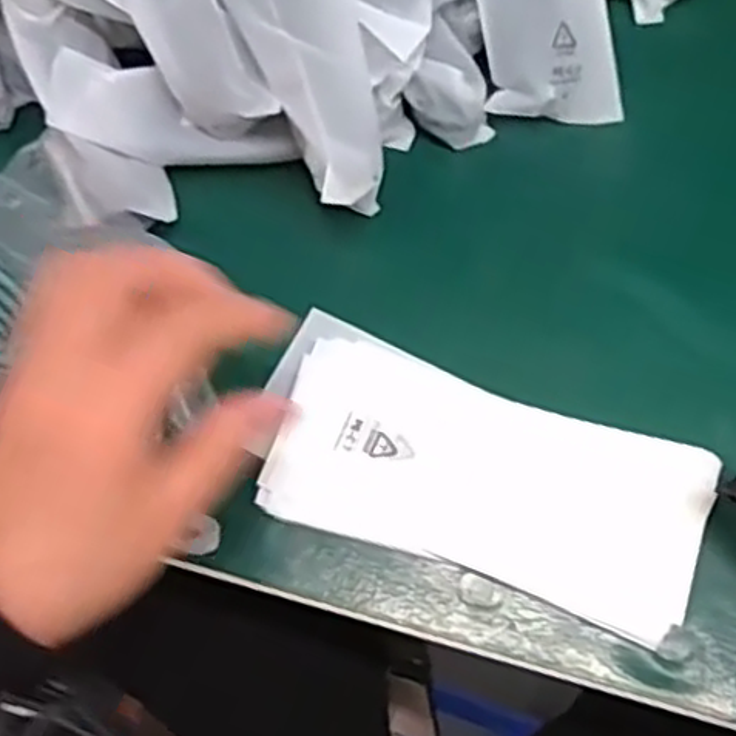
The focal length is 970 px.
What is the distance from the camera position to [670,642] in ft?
1.213

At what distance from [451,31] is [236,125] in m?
0.106

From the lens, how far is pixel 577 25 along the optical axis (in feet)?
1.413

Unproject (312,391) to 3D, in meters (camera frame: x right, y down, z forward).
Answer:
(-0.022, 0.011, 0.407)

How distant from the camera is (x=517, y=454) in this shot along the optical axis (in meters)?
0.402

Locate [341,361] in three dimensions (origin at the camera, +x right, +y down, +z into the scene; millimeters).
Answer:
(-10, -1, 412)

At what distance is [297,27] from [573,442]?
0.670ft

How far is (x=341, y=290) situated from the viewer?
471 mm

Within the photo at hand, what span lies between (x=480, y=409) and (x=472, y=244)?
9.7cm

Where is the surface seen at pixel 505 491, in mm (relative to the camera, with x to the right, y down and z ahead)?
(58, 53, 398)

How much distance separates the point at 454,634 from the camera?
1.239 feet

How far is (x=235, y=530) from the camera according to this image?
0.393 meters

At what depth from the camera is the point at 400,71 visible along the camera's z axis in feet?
1.423

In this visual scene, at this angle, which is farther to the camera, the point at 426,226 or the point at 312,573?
the point at 426,226

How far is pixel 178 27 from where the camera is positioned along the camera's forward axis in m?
0.412

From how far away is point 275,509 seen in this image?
395 mm

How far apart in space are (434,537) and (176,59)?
22.5 cm

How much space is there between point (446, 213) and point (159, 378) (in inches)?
8.03

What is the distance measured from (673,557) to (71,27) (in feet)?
1.122
